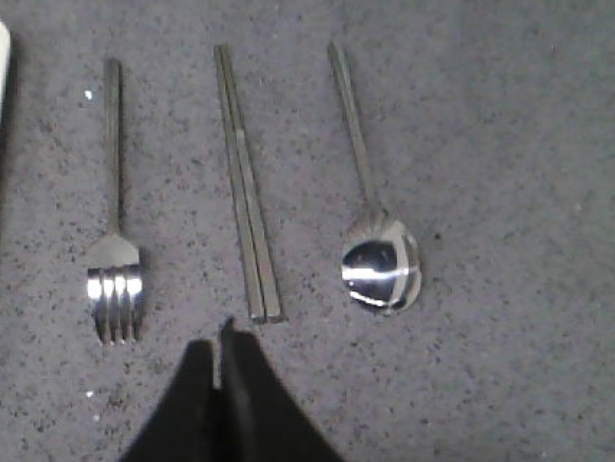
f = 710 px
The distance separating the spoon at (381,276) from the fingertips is 224 millimeters.
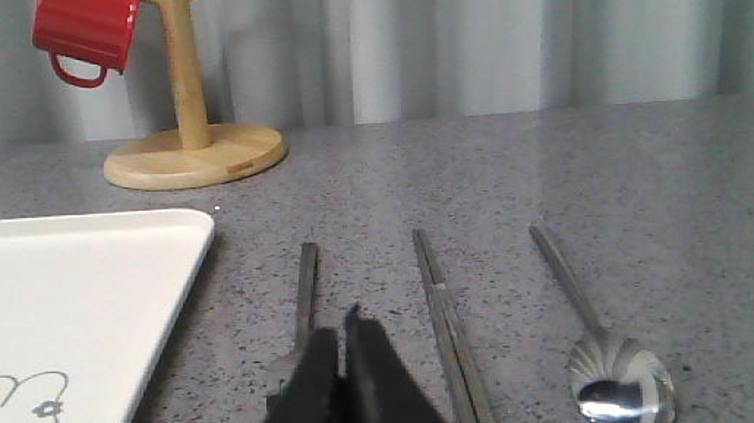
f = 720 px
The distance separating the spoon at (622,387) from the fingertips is 197 millimeters.
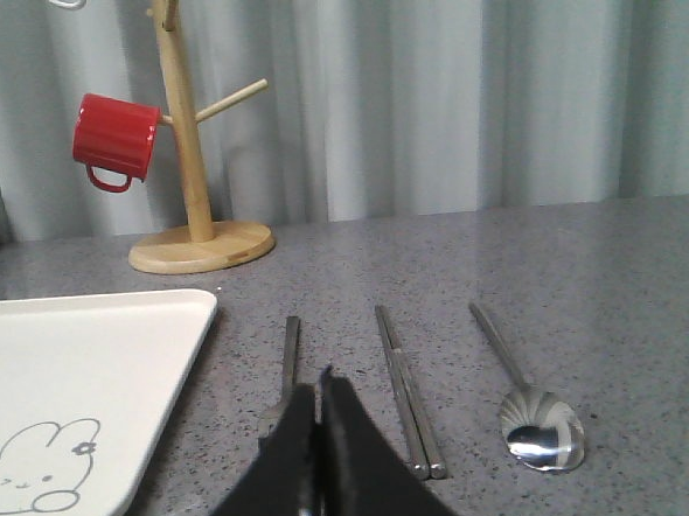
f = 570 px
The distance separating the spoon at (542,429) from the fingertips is 196 millimeters.
